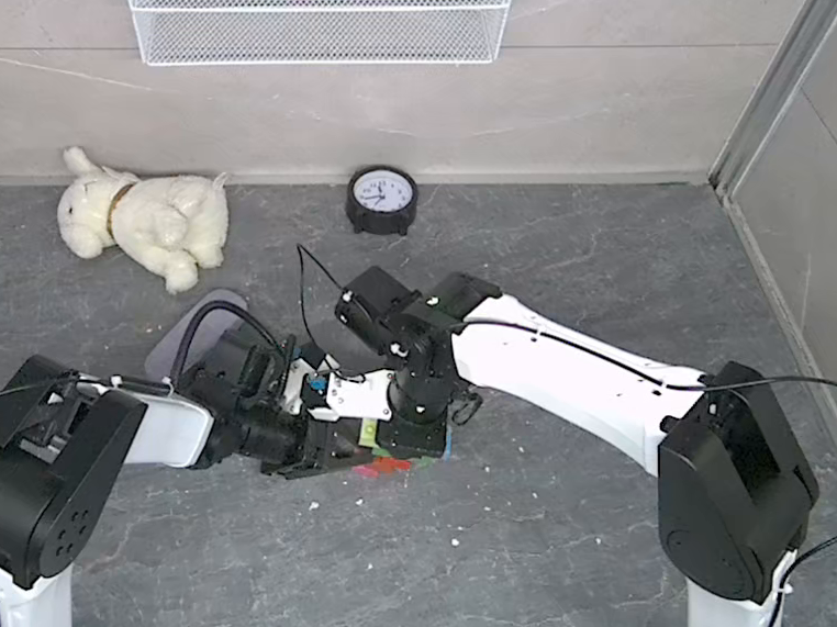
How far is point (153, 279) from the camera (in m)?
1.097
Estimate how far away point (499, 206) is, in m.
1.201
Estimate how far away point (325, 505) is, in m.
0.910
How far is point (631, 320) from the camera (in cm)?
106.9
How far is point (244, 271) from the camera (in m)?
1.122
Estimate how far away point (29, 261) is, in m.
1.138
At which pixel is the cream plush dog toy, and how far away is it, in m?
(169, 226), 1.030 m
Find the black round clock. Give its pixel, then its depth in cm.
(380, 199), 117.8 cm
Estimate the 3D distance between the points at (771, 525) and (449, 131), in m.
0.779
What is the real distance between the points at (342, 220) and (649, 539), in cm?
57.3
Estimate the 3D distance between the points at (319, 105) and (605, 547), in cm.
68.0
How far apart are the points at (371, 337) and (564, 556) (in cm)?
36.3
